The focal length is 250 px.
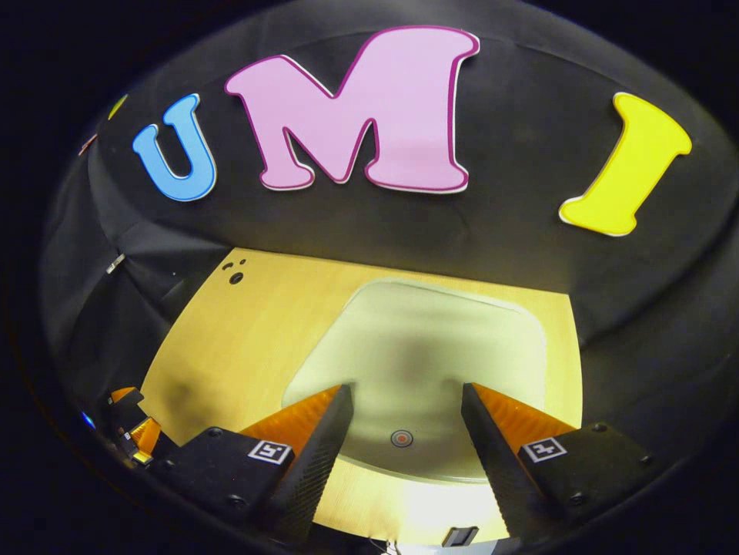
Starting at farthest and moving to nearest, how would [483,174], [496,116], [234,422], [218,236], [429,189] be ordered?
[218,236]
[234,422]
[429,189]
[483,174]
[496,116]

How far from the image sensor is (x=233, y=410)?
411 mm

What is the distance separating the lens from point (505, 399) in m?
0.109

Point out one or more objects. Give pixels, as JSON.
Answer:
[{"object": "flat green lid", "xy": [426, 347]}]

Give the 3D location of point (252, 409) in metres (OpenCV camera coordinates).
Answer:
(-0.258, 0.306, 0.414)

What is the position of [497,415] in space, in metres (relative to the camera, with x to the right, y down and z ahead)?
(0.061, 0.078, 0.094)

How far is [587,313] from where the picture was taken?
0.458 meters

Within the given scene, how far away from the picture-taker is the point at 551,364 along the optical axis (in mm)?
386

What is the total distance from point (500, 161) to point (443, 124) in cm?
9.2

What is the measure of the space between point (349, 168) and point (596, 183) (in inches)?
14.37

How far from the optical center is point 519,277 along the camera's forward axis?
491mm

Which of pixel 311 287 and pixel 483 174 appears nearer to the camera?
pixel 483 174

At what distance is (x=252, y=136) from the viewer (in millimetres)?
317

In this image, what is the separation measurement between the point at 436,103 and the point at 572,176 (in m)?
0.208

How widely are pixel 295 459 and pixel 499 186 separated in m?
0.382

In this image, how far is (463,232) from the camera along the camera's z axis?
41.3cm

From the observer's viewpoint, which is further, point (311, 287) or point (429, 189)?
point (311, 287)

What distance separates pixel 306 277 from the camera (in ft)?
2.239
